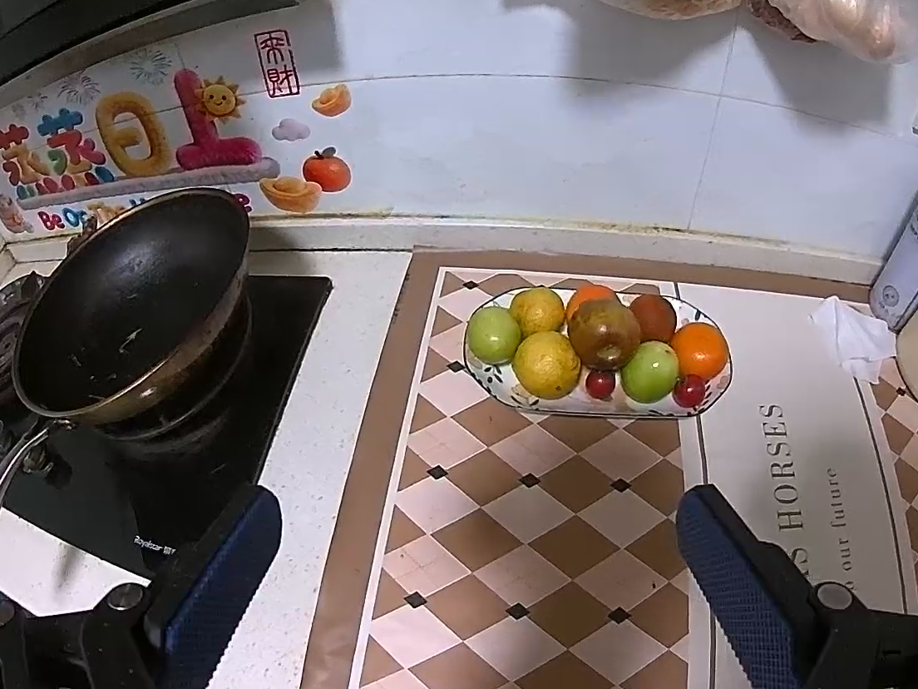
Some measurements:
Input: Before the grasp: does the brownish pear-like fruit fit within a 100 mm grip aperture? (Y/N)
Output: Y
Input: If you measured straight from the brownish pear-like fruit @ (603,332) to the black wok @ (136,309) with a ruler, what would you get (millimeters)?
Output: 518
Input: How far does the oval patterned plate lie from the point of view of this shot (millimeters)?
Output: 467
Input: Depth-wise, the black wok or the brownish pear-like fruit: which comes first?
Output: brownish pear-like fruit
